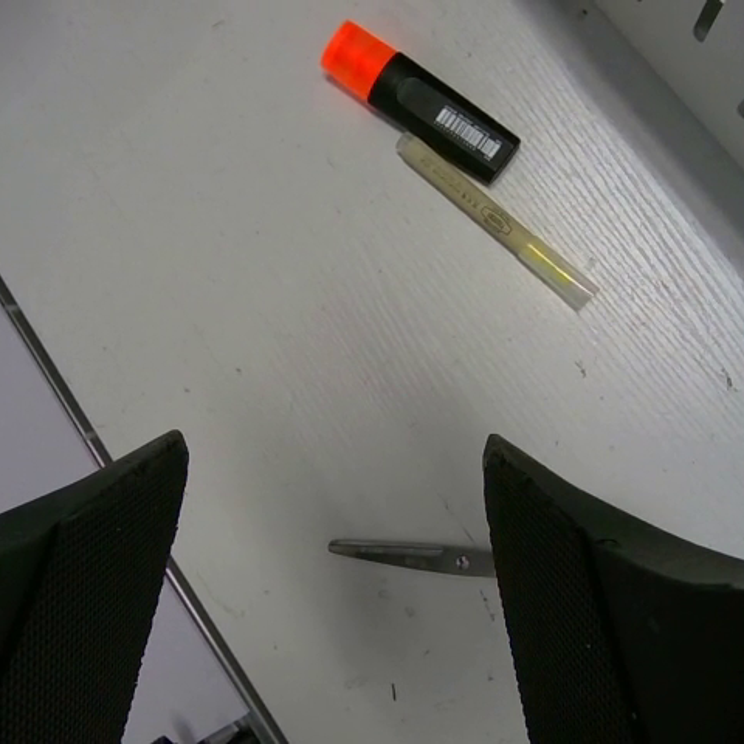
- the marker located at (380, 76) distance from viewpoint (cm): 28.6
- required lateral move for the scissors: right
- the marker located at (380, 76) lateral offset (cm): 1.5 to the right
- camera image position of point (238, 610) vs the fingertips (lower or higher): lower
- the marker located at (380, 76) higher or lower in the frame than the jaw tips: higher
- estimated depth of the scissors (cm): 30.8
